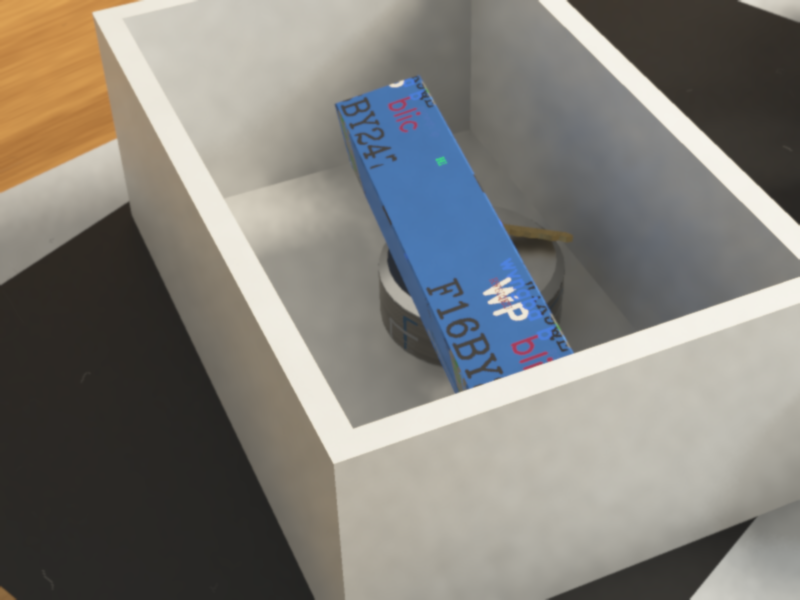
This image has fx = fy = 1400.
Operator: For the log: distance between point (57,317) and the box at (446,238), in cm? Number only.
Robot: 20.8
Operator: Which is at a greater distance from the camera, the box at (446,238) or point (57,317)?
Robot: point (57,317)
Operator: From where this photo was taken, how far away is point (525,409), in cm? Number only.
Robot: 46.1
